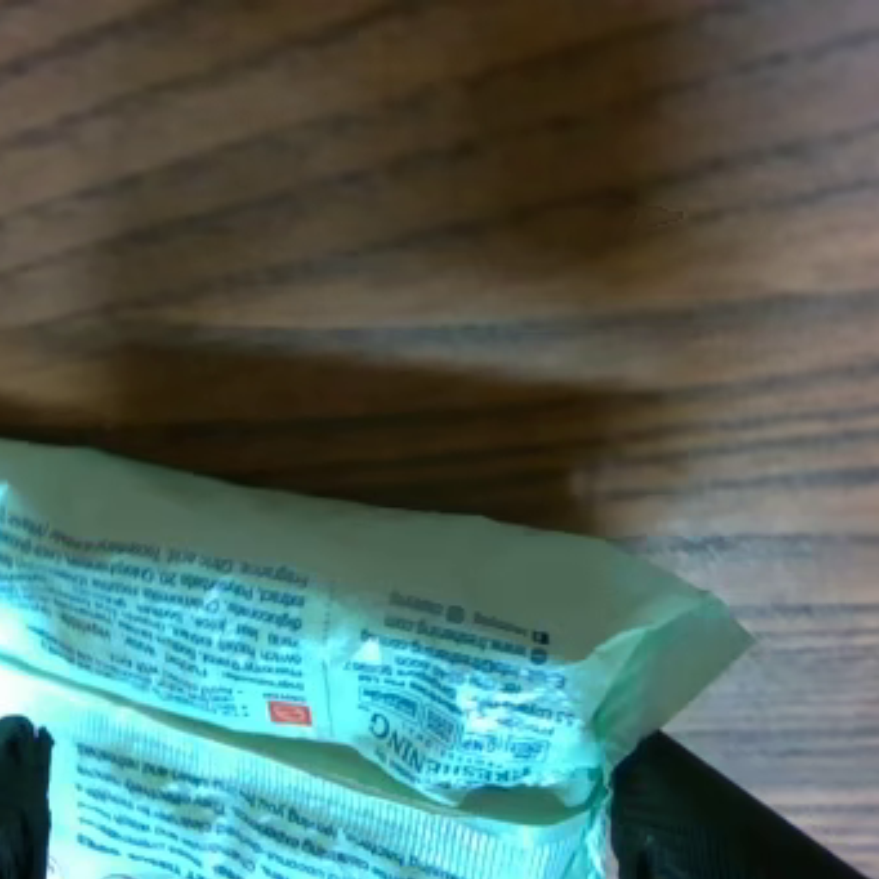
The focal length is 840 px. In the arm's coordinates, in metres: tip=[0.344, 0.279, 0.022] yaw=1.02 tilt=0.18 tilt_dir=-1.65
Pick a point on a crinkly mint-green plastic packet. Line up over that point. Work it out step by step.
Crinkly mint-green plastic packet: pixel (470, 645)
Spot straight below the gripper: (349, 767)
Offset right in the image ~ 0.013 m
Offset up in the image ~ 0.020 m
Image right, in the arm's axes = (cos(yaw), sin(yaw)) = (cos(1.02), sin(1.02)) = (0.523, 0.852)
Image up, in the arm's axes = (-sin(yaw), cos(yaw)) = (-0.852, 0.523)
Move = offset right * image right + offset up * image up = 0.013 * (0.523, 0.852) + 0.020 * (-0.852, 0.523) = (-0.010, 0.022) m
New position = tip + move = (0.344, 0.279) + (-0.010, 0.022) = (0.334, 0.301) m
Length of the move = sqrt((-0.010)**2 + 0.022**2) = 0.024 m
Lined up already (within 0.02 m)? 0.024 >= 0.02, so no
